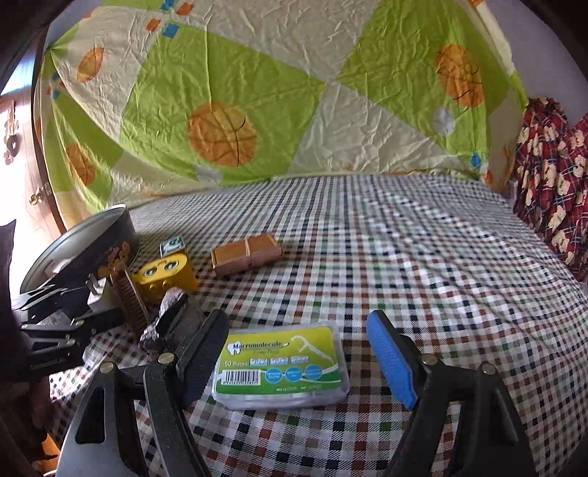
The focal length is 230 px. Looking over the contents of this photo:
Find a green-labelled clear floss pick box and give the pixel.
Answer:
(281, 369)

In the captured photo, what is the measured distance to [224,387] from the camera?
4.15 inches

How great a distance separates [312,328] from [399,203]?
281mm

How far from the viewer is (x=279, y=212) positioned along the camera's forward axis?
34.7 cm

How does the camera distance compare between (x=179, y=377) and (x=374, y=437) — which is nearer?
(x=179, y=377)

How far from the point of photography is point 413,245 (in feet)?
0.774

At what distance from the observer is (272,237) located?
255mm

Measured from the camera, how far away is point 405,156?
416mm

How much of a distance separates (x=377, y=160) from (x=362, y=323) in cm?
38.8

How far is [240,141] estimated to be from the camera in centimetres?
42.6

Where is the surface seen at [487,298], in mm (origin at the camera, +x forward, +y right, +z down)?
(154, 180, 44)

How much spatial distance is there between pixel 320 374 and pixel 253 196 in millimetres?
382

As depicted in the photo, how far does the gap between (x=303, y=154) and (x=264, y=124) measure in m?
0.104

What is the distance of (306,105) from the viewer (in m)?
0.377

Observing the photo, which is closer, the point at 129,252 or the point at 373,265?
the point at 373,265

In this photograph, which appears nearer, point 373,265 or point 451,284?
point 451,284

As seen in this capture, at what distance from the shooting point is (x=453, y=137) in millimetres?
366

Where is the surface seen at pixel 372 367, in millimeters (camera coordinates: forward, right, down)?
(131, 51, 77)
